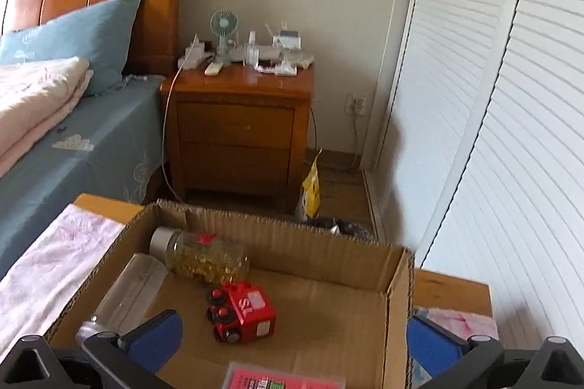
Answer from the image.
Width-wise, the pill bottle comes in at 42 millimeters.
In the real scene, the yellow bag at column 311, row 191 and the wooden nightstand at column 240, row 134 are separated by 314 millimeters, point to point.
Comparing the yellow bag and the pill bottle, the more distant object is the yellow bag.
